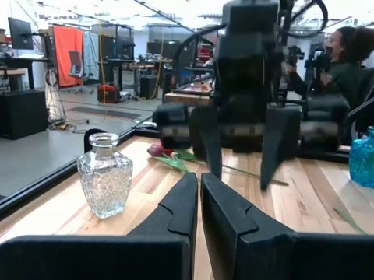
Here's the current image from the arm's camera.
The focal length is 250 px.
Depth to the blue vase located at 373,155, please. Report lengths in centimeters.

Roughly 53.7 centimeters from the viewpoint.

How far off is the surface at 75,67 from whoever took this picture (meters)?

It's 3.923 meters away.

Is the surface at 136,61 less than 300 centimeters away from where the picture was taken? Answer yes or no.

No.

